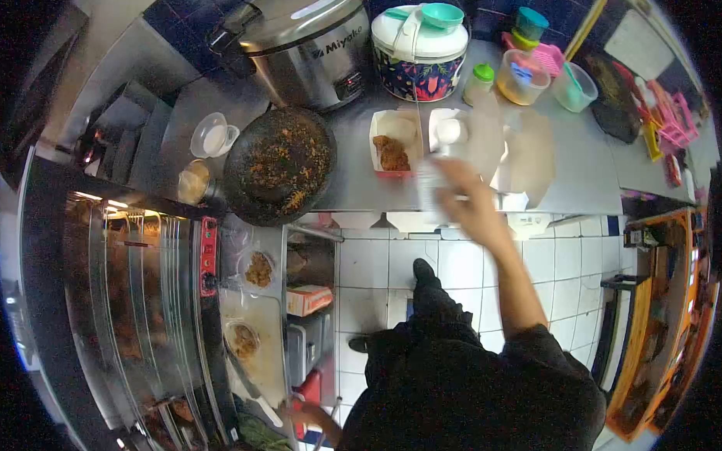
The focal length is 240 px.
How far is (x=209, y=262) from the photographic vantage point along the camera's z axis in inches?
22.82

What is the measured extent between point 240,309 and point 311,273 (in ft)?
2.35

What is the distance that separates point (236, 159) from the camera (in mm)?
619

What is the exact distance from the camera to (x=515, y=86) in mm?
542

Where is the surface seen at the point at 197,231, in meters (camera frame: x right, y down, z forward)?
(-0.446, 0.018, 0.543)

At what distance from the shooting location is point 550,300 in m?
1.18

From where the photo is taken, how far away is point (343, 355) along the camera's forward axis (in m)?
1.34

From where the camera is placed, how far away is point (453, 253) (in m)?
1.37

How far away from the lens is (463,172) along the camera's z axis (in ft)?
1.00

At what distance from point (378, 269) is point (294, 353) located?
0.70 meters

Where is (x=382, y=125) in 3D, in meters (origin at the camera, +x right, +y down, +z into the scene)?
(0.058, -0.272, 0.612)

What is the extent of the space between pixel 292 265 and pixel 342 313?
1.413 feet

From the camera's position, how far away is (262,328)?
59.5cm

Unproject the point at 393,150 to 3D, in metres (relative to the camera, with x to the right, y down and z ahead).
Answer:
(0.081, -0.189, 0.574)

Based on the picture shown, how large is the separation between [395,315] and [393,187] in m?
0.87

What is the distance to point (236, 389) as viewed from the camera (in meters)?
0.58
